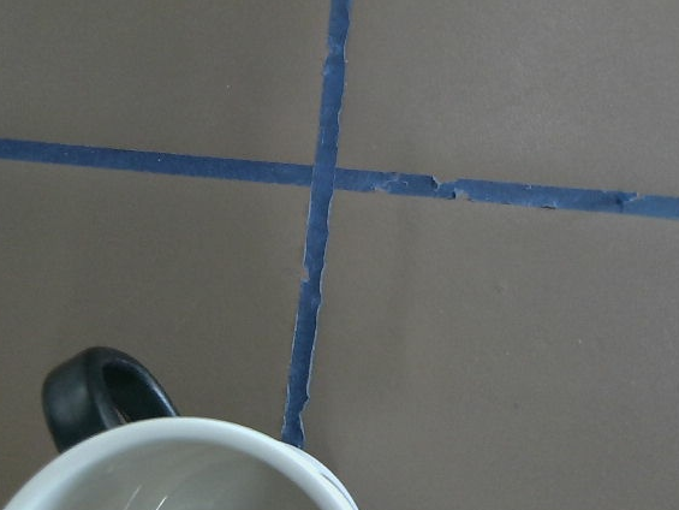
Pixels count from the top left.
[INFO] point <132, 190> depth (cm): 25
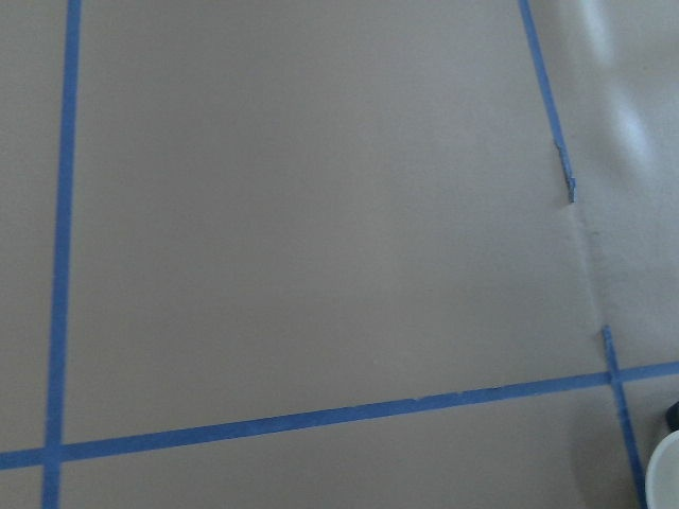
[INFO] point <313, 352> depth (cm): 35
